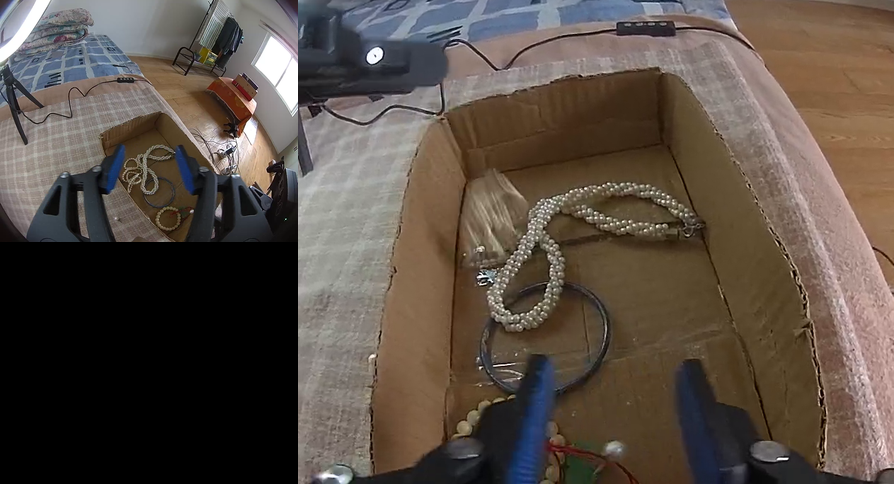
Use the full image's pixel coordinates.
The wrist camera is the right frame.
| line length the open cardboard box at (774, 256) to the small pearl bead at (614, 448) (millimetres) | 112 |
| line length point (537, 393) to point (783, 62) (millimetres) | 1228 |
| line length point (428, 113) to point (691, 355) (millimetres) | 350 |
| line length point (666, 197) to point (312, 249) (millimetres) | 286 |
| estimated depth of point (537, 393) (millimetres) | 97 |
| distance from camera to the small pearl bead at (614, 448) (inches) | 7.2 |
